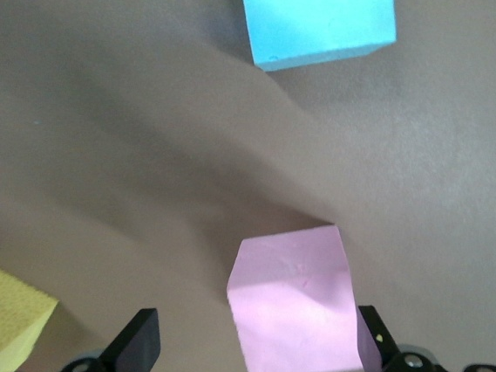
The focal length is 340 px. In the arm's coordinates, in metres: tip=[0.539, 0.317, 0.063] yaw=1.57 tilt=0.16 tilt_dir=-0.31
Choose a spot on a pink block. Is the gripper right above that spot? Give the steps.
Pink block: pixel (292, 300)
Spot straight below the gripper: (260, 301)
Gap right in the picture ≈ 0.016 m
Gap up in the picture ≈ 0.001 m
Picture right, in the arm's axes = (cos(yaw), sin(yaw)) = (cos(1.57), sin(1.57)) = (0.001, 1.000)
Picture up, in the arm's axes = (-sin(yaw), cos(yaw)) = (-1.000, 0.001)
Move = gap right × picture right + gap up × picture up = 0.016 × (0.001, 1.000) + 0.001 × (-1.000, 0.001) = (-0.001, 0.016) m
New position = tip + move = (0.539, 0.317) + (-0.001, 0.016) = (0.538, 0.333) m
Length of the move = √((-0.001)² + 0.016²) = 0.016 m
Lined up (within 0.02 m)? 0.016 < 0.02, so yes
